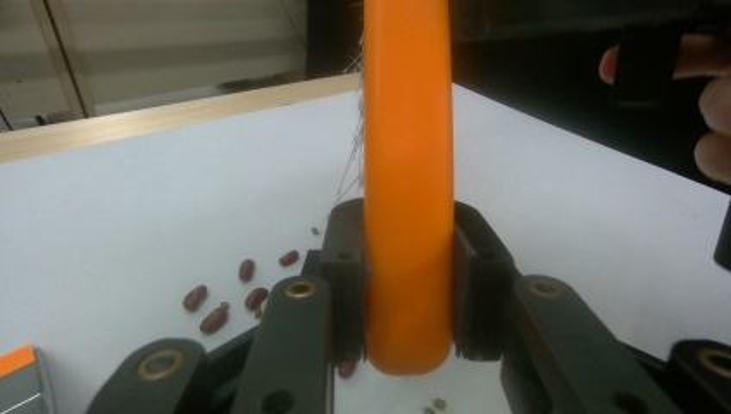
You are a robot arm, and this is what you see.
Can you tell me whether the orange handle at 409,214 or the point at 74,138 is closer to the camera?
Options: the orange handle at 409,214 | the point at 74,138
the orange handle at 409,214
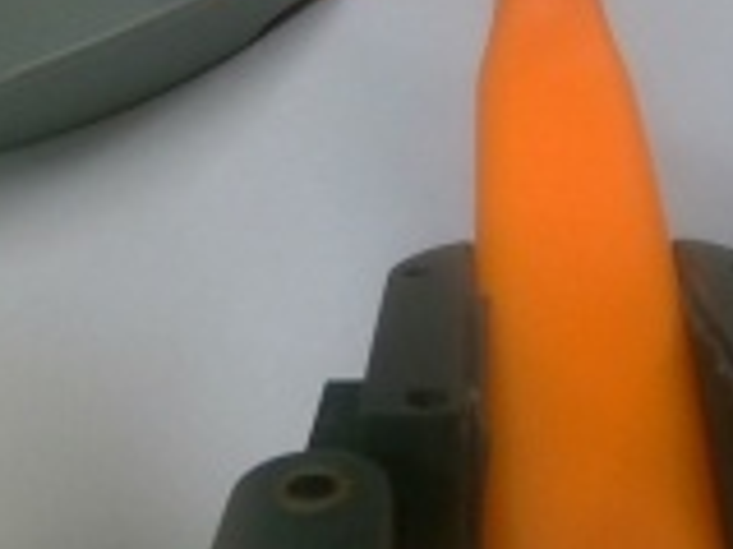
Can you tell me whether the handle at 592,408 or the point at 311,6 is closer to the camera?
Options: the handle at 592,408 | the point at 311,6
the handle at 592,408
